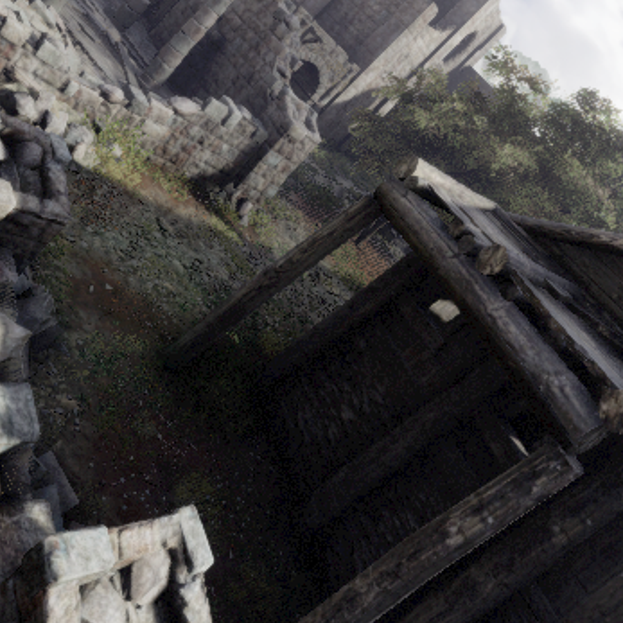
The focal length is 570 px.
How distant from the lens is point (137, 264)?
11.3m

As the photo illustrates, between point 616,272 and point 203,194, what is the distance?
10.8 metres

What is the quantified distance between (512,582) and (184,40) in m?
14.6

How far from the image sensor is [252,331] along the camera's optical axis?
12863 mm

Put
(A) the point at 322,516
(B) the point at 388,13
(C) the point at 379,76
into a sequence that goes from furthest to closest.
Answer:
(C) the point at 379,76
(B) the point at 388,13
(A) the point at 322,516

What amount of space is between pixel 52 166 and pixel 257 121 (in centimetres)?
966

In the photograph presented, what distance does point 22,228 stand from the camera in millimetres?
6676

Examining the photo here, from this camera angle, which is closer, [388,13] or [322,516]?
[322,516]

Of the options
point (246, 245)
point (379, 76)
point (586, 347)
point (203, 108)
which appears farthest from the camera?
point (379, 76)

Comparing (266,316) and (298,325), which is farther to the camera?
(298,325)

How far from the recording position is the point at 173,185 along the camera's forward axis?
48.6 feet

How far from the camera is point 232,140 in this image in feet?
50.4

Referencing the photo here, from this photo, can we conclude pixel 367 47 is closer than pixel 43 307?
No

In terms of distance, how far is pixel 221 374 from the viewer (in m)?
9.99

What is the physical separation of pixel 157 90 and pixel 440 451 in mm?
12870

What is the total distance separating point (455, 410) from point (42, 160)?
6650mm

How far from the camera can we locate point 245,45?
697 inches

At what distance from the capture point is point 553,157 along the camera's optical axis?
20532mm

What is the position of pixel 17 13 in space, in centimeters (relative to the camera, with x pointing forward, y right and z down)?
(1113, -602, -611)

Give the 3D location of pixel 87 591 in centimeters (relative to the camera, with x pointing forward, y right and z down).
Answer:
(434, -148, 180)

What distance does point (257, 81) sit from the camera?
1707 cm

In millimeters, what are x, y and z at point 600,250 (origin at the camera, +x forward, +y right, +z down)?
(8562, 4439, -970)

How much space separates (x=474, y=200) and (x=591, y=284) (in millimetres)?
2270
